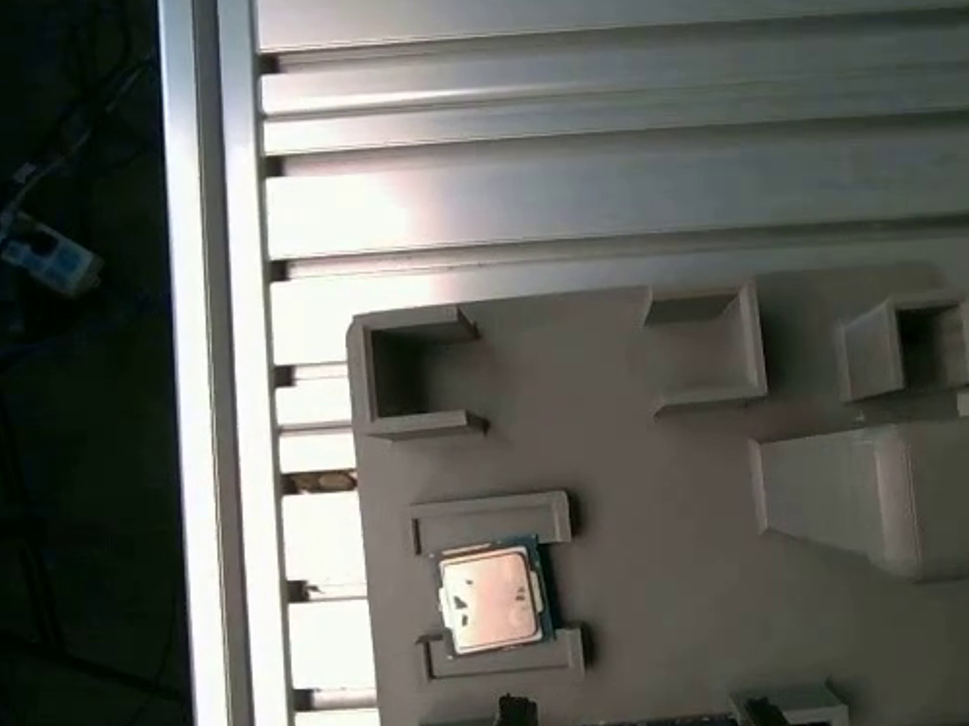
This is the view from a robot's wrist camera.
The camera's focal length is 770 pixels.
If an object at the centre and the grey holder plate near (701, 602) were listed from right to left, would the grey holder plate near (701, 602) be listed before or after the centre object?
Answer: before
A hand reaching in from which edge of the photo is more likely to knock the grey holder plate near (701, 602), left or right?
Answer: right
